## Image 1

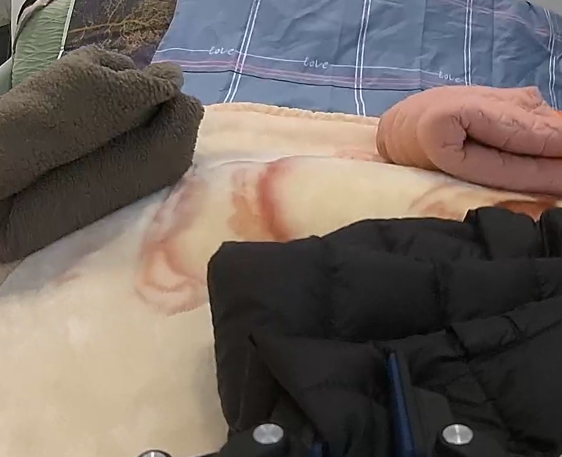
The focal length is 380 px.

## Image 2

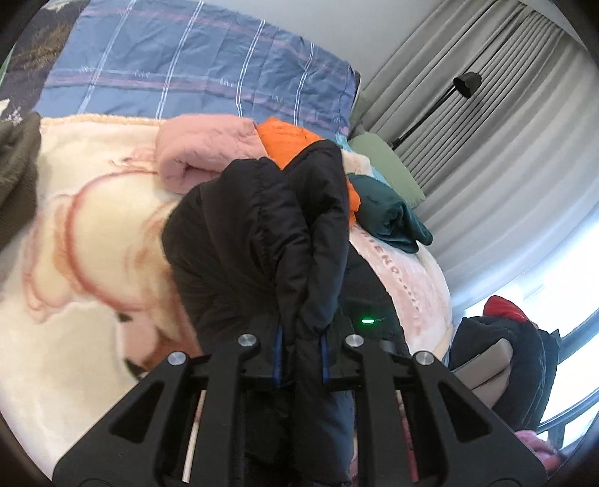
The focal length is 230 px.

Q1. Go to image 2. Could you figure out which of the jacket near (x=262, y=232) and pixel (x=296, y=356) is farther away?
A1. jacket near (x=262, y=232)

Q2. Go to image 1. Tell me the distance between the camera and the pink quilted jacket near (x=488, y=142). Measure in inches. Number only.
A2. 14.5

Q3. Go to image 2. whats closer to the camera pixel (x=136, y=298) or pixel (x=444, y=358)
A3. pixel (x=136, y=298)

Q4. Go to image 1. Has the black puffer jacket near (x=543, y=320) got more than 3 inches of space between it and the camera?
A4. Yes.

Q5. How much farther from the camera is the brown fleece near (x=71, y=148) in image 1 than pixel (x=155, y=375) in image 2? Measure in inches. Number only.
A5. 8.6

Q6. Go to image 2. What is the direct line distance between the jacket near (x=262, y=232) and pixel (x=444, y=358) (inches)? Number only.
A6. 27.3

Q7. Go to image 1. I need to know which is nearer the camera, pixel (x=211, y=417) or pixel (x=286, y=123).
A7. pixel (x=211, y=417)

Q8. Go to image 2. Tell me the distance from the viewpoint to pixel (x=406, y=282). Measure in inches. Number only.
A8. 21.0

